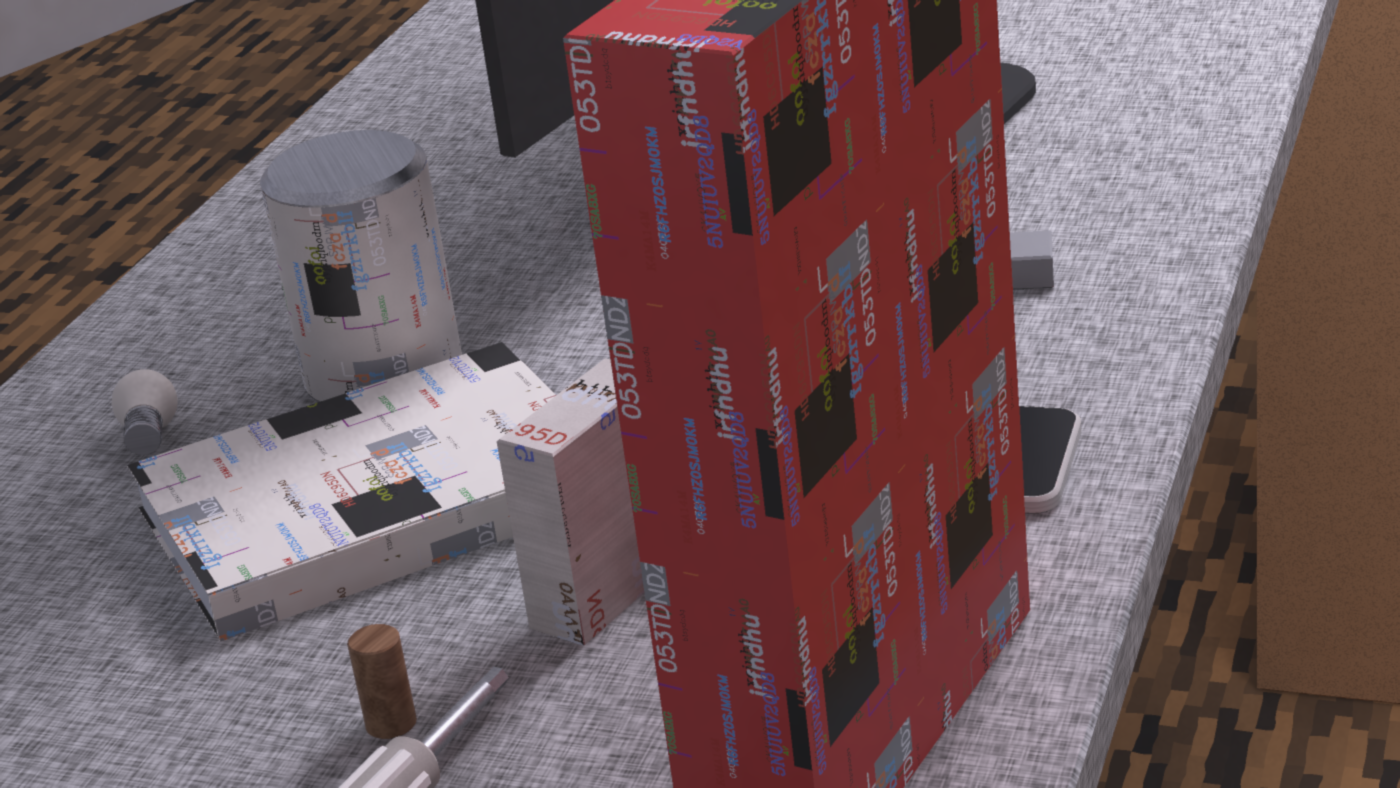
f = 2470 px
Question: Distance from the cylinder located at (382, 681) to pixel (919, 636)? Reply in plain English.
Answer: Estimated: 197 mm.

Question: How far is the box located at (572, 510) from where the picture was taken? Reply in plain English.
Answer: It's about 914 mm away.

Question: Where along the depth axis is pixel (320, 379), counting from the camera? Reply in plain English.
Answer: The depth is 1114 mm.

